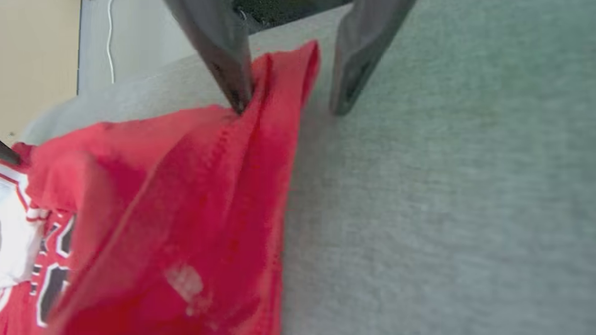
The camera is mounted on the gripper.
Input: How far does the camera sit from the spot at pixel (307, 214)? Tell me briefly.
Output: Looks like 10.1 cm.
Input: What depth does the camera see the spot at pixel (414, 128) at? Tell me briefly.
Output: 8.7 cm or so.
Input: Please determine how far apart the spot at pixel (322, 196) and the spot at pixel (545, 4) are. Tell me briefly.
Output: Best guess: 7.8 cm.
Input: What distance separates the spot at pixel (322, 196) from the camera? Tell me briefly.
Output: Estimated at 9.9 cm.
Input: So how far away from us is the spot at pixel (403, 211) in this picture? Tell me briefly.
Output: Depth: 8.1 cm.
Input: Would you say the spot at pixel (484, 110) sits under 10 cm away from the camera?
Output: yes
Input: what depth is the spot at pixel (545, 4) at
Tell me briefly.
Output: Depth: 7.4 cm.
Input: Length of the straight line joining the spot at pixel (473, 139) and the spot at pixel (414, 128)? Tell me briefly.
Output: Looks like 1.6 cm.
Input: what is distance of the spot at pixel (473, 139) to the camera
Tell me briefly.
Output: About 7.7 cm from the camera.
